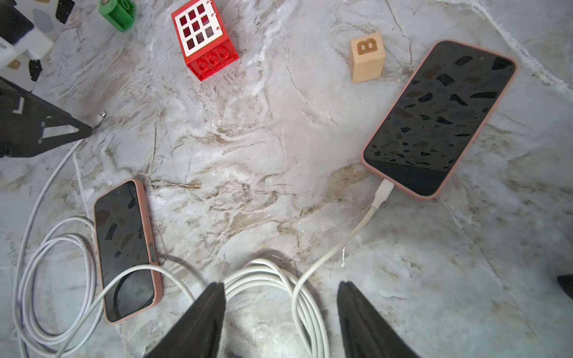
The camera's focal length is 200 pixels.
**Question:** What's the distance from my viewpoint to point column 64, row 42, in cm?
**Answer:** about 39.5 cm

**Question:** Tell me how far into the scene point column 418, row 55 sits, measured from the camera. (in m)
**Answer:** about 0.217 m

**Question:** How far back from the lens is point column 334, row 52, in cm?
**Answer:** about 24.3 cm

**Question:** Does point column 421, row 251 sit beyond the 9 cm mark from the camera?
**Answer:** yes

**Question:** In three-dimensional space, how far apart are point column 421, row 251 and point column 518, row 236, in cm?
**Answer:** about 7.3 cm

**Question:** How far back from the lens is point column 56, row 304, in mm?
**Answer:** about 264 mm

